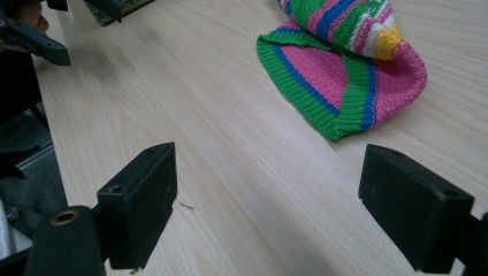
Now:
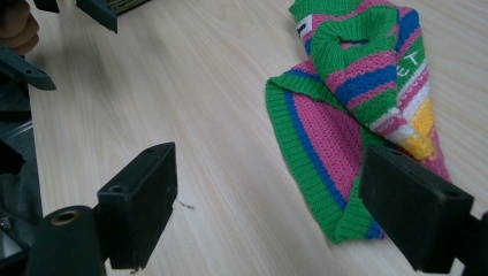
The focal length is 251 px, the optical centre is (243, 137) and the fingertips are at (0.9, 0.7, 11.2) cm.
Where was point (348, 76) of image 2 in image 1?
[325, 10]
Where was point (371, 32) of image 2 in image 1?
out of view
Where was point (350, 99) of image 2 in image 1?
[329, 26]
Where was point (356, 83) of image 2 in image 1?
[332, 12]
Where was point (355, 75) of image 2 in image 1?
[330, 7]
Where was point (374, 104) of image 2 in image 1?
[349, 19]
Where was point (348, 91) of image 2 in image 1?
[326, 20]
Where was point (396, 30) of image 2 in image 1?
out of view
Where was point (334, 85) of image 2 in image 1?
[314, 24]
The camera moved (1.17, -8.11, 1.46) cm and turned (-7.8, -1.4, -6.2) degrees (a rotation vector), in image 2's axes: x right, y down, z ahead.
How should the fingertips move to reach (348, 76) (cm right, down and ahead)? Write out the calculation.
In image 1: (325, 10)
Lens distortion: small
Corrected for the turn = (325, 10) rotated by (7.8, 1.4, 6.2) degrees = (355, -27)
Shift in y = -27 − 76 = -103 px
Pixels from centre = -27 − 137 = -164 px
Depth = (focal length × move down − pixels from centre × move ahead) ÷ shift = (251 × (-8.11) − (-164) × 1.46) ÷ (-103) = (-2035.61 − (-239.44)) ÷ (-103) = -1796.17 ÷ (-103) = 17.4 cm
Right of the camera = (x − centre x) × depth ÷ focal length = (348 − 243) × 17.4 ÷ 251 = 7.3 cm
Down from the camera = (y − centre y) × depth ÷ focal length = (76 − 137) × 17.4 ÷ 251 = -4.2 cm
Offset = (right, down, depth) − fingertips = (7.3, -4.2, 17.4) − (0.9, 0.7, 11.2) = (6.4, -4.9, 6.2) cm
Would closing now pinch that exact spot? no
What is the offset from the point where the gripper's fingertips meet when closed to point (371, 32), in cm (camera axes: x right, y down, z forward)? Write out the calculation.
In image 1: out of view, so can't triangulate
Depth ≈ 19.3 cm
Right of the camera = (x − centre x) × depth ÷ focal length = (371 − 243) × 19.3 ÷ 251 = 9.8 cm
Down from the camera = (y − centre y) × depth ÷ focal length = (32 − 137) × 19.3 ÷ 251 = -8.1 cm
Offset = (right, down, depth) − fingertips = (9.8, -8.1, 19.3) − (0.9, 0.7, 11.2) = (8.9, -8.8, 8.1) cm
Would closing now pinch that exact spot? no
